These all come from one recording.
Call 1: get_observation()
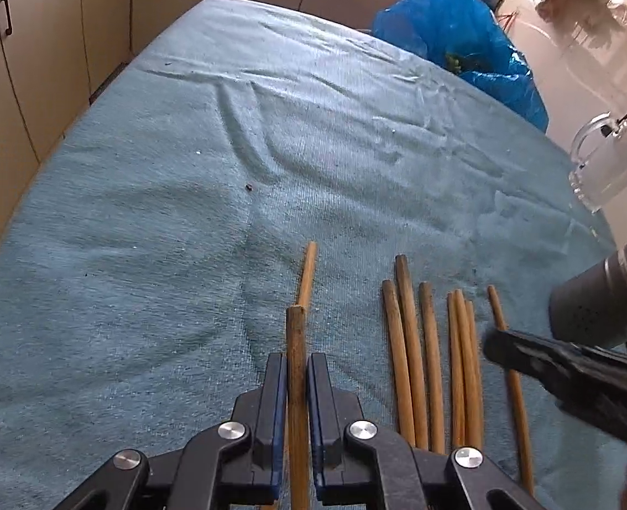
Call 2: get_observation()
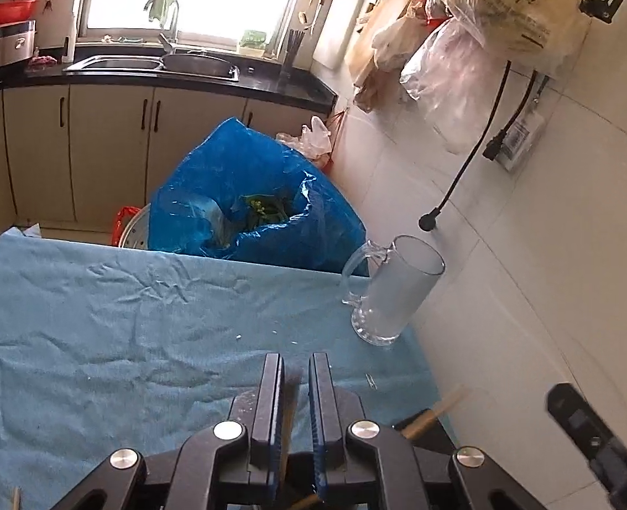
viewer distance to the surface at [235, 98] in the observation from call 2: 120.0 centimetres
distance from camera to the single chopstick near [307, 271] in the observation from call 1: 18.4 centimetres
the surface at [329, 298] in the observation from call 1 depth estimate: 18.5 centimetres
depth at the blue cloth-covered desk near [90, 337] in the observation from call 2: 33.6 centimetres
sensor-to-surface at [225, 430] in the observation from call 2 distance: 7.7 centimetres
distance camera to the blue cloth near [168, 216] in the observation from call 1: 17.6 centimetres
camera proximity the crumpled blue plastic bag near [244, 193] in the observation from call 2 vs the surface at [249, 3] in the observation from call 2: the crumpled blue plastic bag near [244, 193] in the observation from call 2
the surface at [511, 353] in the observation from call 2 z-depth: 45.9 centimetres
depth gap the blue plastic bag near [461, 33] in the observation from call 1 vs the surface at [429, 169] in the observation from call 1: 30.7 centimetres
